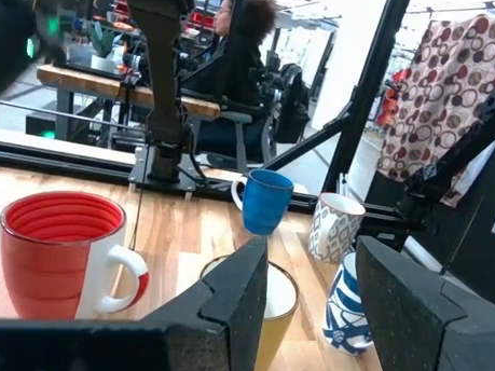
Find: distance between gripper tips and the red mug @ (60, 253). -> 224 mm
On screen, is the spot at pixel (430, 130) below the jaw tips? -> no
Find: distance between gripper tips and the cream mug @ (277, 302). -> 217 mm
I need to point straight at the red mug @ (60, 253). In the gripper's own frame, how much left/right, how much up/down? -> 173 mm left and 72 mm down
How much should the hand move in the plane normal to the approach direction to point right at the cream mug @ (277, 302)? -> 17 mm left and 144 mm down
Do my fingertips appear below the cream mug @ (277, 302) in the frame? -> no
